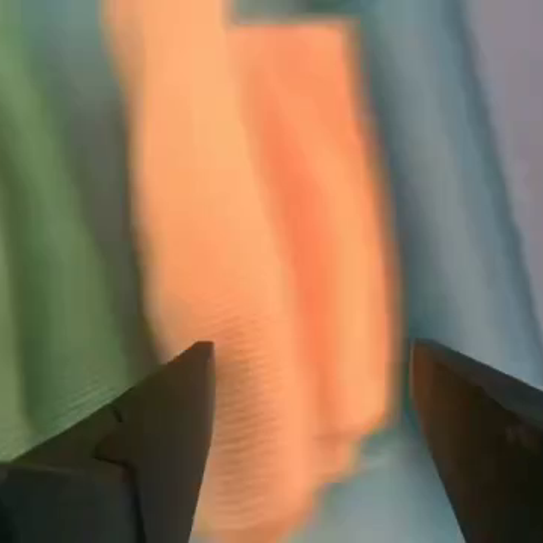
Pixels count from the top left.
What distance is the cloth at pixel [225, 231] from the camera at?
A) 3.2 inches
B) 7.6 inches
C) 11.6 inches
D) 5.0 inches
D
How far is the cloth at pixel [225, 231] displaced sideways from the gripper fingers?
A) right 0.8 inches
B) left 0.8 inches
B
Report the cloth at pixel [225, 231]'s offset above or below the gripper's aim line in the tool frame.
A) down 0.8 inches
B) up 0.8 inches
B
